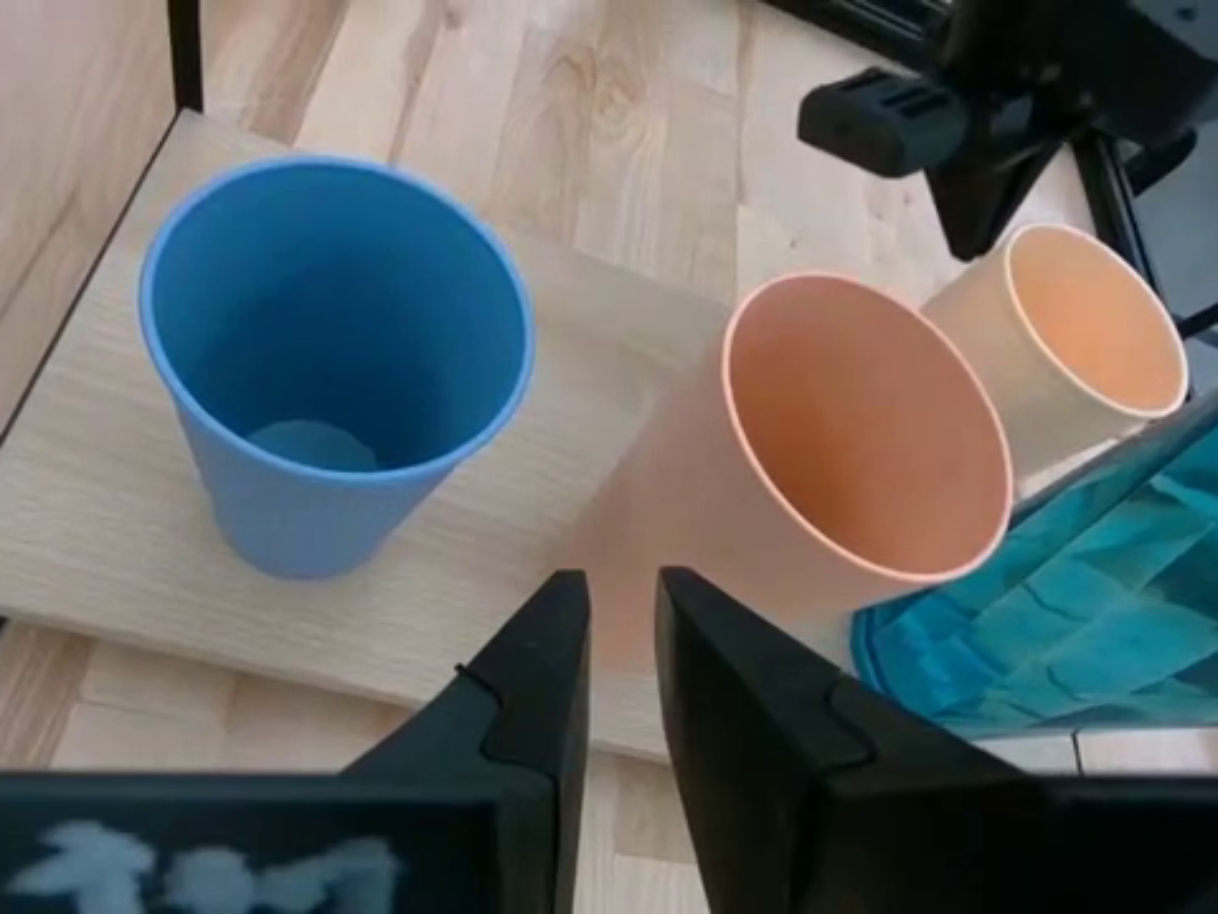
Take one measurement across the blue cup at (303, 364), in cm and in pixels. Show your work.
Physical size ≈ 8.0 cm
Edge pixels: (177, 415), (519, 280)
Size in the image = √((519 - 177)² + (415 - 280)²) = 368 px
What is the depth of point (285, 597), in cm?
24.5
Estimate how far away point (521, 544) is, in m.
0.28
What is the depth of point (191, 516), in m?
0.24
